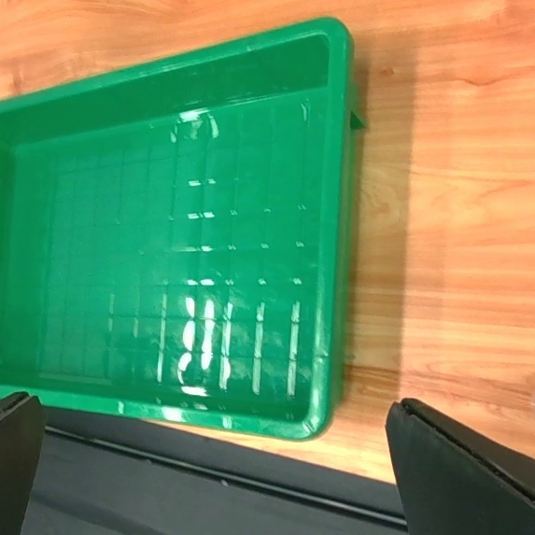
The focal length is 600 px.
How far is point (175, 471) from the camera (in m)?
0.459
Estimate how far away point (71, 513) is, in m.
0.510
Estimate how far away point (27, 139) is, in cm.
55.3
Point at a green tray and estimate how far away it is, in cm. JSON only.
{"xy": [145, 222], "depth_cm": 48.6}
